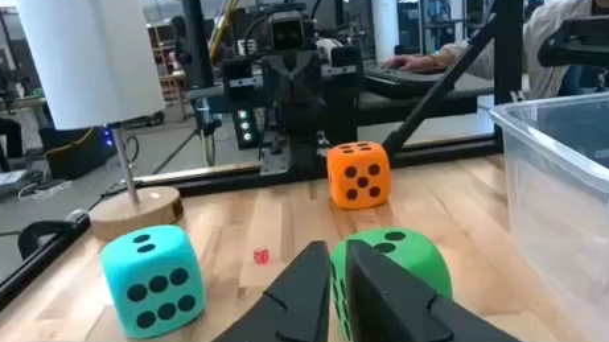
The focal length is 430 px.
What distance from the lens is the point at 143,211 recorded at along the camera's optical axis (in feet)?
2.066

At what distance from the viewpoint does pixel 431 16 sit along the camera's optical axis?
14.880 ft

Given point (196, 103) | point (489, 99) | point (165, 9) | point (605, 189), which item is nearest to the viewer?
point (605, 189)

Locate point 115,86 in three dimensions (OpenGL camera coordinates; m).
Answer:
(-0.249, 0.111, -0.560)

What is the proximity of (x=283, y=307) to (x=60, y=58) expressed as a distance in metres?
0.590

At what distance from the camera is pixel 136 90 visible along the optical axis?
0.585 m

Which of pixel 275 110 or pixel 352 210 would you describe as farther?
pixel 275 110

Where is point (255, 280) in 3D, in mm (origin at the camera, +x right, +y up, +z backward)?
(-54, -120, -464)

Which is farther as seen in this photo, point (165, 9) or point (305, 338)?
point (165, 9)

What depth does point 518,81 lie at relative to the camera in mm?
735

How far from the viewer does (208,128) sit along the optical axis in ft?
3.924

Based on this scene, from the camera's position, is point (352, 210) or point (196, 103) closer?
point (352, 210)

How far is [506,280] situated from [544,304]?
0.044 metres

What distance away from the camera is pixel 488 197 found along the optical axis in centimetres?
59.1

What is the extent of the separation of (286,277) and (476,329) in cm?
3.5

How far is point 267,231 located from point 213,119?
26.25 inches

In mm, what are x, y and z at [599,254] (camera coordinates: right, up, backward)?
(206, -58, -298)

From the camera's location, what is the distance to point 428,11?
14.845ft

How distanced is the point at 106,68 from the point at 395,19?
175.17 inches

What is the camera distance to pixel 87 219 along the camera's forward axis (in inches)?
26.58

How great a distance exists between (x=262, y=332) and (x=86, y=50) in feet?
1.897

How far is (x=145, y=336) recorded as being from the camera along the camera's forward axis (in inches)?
15.04

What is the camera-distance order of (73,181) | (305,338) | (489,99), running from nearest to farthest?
(305,338) < (489,99) < (73,181)
